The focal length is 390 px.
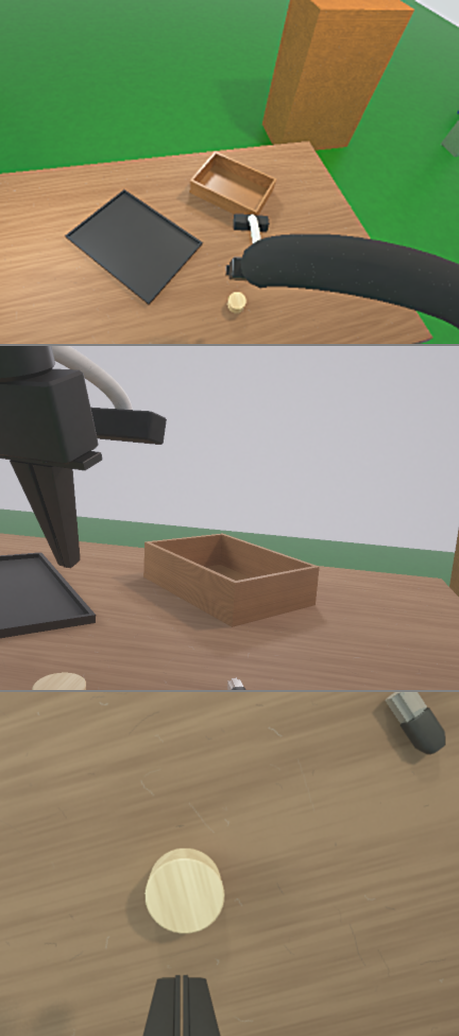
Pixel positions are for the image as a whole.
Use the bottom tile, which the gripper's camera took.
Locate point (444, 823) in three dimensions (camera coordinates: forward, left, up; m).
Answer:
(0.228, -0.116, 0.023)

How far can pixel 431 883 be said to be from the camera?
0.237 m

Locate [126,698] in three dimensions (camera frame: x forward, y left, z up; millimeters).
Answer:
(192, 53, 86)

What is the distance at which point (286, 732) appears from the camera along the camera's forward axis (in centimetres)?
20.6

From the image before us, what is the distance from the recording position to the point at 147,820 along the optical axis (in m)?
0.210

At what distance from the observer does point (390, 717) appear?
20.9cm

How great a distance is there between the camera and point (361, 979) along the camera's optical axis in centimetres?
24.9

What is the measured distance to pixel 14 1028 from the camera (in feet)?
0.773

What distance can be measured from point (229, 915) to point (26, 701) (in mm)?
160

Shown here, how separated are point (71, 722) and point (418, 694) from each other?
0.574ft

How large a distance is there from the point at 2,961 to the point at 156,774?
14.3 cm

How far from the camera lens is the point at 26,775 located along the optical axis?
0.646 feet

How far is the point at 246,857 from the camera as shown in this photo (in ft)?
0.727

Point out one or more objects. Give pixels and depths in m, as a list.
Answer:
- cylinder [185,891]: 0.198 m
- plug [417,720]: 0.199 m
